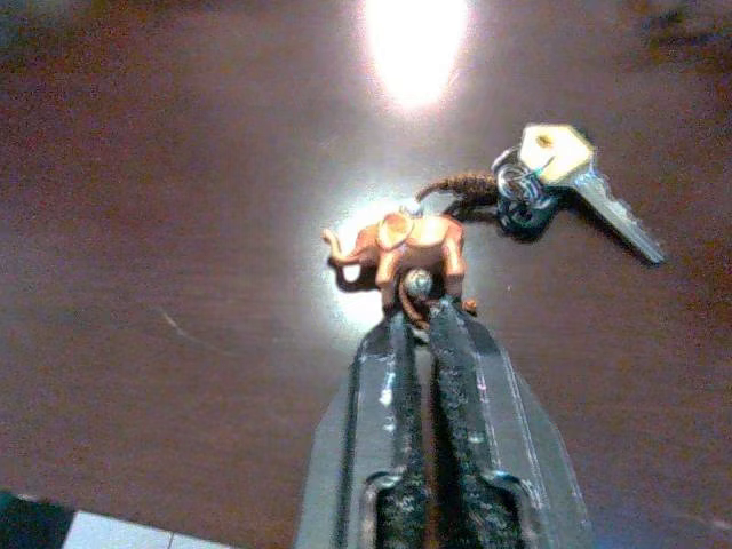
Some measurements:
How far is point (81, 389) from where the picture was taken, in cm? Digits only.
12.4
Given point (267, 111) and point (519, 287), return the one closer to the camera.
point (519, 287)
From the camera, how far is point (18, 255), in cm? Digits only.
15.1
What's the camera's distance to point (116, 470), in cm? Digits only.
11.4
In this picture, how far from the camera is point (422, 255), in cm? Digits only.
11.3
depth from camera for point (472, 390)
[cm] Digits only.
7.9
Length of the straight line joining point (472, 390) and point (81, 389), in cm? Digits only.
10.6
